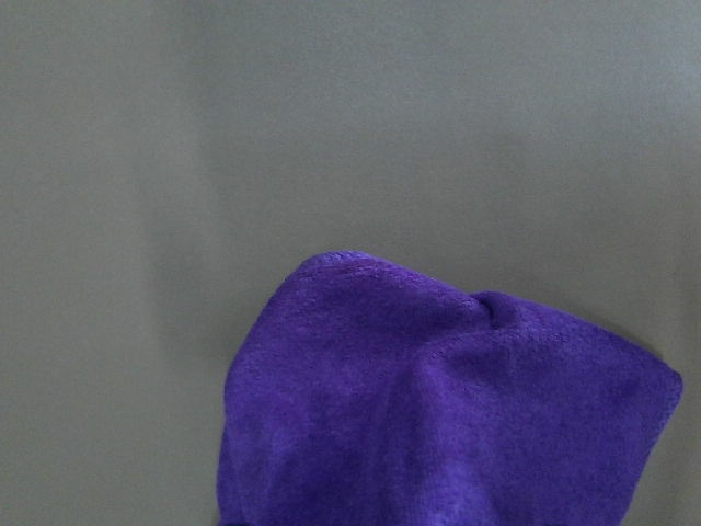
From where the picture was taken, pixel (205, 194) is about 8.3 in away.
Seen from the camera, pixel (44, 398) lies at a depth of 8.6 in.
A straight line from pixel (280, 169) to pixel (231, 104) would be 1.3 in long.
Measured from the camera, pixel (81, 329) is 8.5 in away.
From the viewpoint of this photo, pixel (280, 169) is 8.2 in away.
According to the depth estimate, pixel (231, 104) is 8.1 in from the camera.
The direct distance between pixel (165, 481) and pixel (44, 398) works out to 2.5 in.
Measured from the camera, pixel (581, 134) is 7.9 in away.
